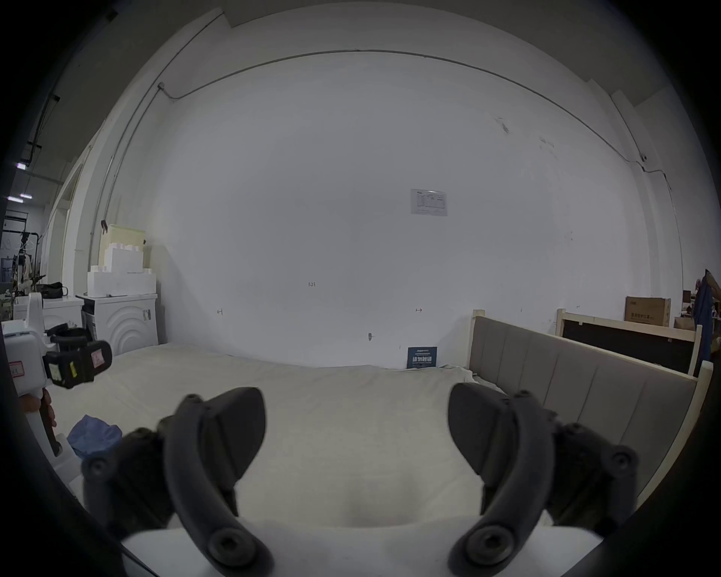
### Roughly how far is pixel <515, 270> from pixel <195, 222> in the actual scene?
Looks like 2.258 meters.

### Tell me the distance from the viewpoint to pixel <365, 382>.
Somewhere near 0.962 meters.

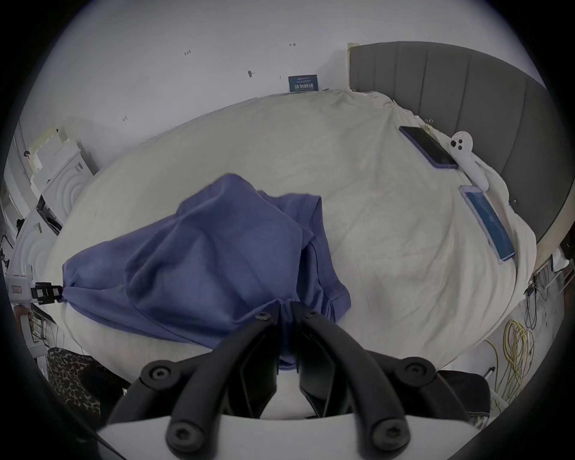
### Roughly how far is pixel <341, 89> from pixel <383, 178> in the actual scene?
Looks like 1.047 meters.

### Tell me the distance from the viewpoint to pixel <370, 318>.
Somewhere near 0.128 meters.

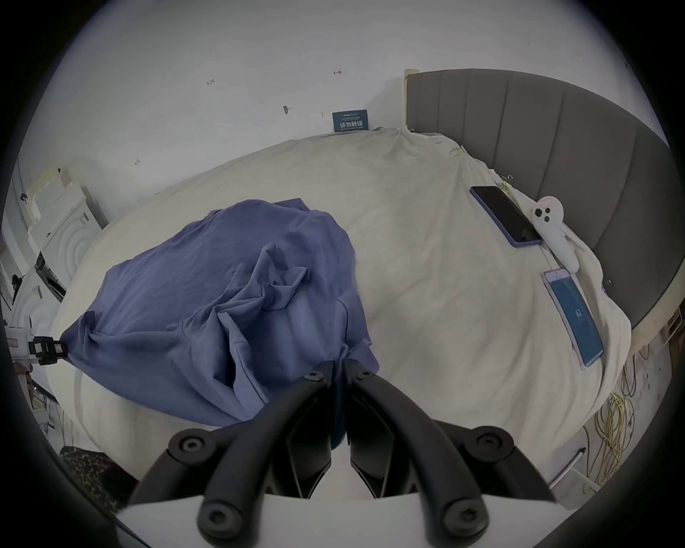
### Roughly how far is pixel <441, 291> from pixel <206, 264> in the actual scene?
Looks like 0.329 meters.

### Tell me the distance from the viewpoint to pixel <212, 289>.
Somewhere near 0.241 meters.

